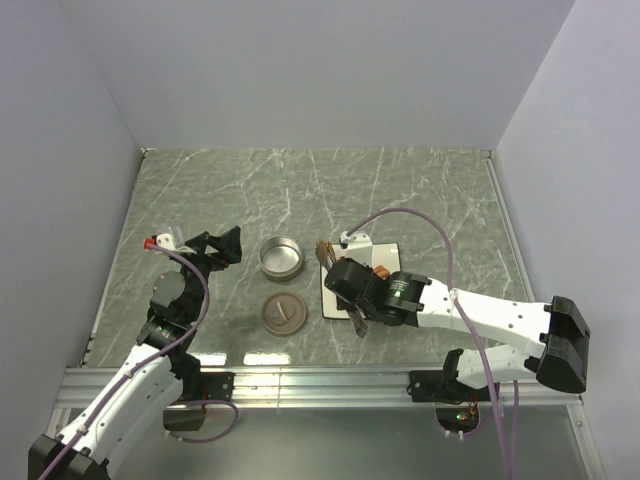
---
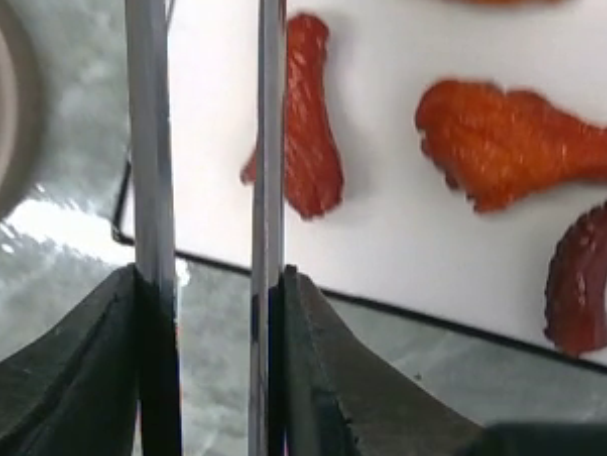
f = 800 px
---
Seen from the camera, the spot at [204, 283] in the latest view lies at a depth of 278 millimetres.
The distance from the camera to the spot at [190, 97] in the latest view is 251 millimetres.
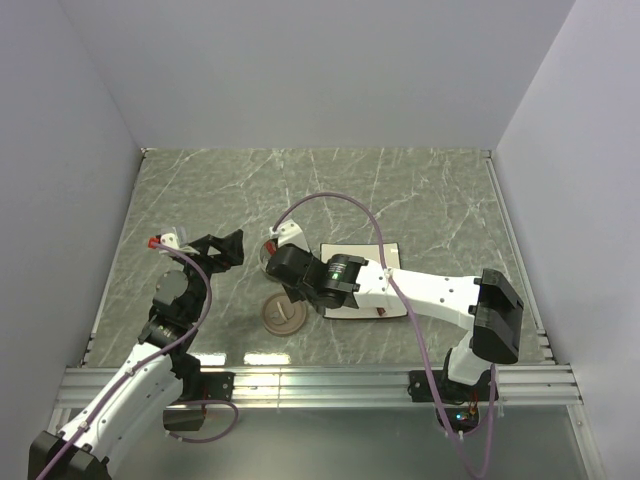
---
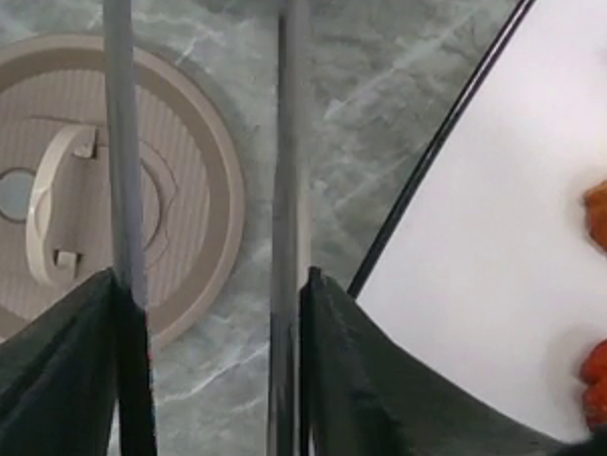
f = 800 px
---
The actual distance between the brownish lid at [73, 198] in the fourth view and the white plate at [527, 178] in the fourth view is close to 157 millimetres.
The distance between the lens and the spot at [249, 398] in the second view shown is 279 millimetres.
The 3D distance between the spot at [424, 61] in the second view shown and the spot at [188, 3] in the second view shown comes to 77 millimetres.
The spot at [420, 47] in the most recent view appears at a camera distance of 286 millimetres.
